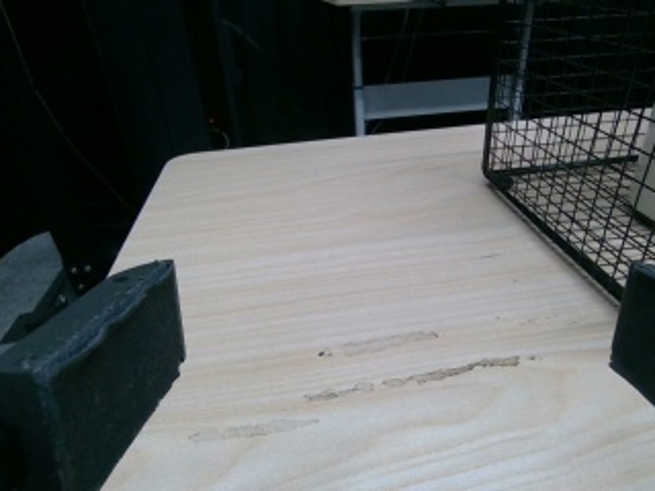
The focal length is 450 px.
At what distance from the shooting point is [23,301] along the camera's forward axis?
1598 millimetres

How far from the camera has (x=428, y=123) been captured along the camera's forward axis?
2.29m

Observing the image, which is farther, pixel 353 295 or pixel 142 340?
pixel 353 295

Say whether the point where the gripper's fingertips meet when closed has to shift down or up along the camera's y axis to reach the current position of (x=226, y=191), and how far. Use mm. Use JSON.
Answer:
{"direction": "up", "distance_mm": 56}

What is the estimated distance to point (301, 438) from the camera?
177 mm

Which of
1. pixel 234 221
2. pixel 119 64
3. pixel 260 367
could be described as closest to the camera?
pixel 260 367

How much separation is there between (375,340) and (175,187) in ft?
0.92

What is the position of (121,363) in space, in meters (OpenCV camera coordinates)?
(-0.032, 0.018, 0.071)

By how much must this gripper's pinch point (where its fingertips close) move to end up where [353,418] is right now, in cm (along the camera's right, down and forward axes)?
(-0.7, 6.4, 6.9)

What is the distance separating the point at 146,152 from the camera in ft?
5.17

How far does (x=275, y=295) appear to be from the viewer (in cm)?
26.5

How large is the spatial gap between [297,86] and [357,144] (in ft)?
5.97

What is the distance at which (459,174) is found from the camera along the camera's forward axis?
38.8 cm

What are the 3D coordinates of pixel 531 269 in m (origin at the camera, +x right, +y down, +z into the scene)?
(0.124, 0.014, 0.261)

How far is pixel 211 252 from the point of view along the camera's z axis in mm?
315

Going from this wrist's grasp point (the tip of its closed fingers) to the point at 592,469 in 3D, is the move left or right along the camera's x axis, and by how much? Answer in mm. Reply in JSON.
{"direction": "right", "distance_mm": 77}

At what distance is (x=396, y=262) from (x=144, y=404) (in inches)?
8.57

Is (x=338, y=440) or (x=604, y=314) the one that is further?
(x=604, y=314)

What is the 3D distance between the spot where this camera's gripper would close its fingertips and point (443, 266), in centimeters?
16.9

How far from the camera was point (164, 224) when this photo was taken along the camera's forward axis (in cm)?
36.1

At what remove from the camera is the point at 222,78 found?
1.66 m

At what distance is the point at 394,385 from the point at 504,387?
4.7cm

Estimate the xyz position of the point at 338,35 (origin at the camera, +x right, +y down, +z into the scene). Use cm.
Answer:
(5.6, -100.2, 211.7)

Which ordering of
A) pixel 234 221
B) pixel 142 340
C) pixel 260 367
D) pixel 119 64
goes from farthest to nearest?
pixel 119 64 > pixel 234 221 > pixel 260 367 > pixel 142 340

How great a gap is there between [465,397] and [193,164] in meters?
0.38

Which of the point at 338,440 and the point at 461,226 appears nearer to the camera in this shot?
the point at 338,440

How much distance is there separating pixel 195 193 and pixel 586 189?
1.085ft
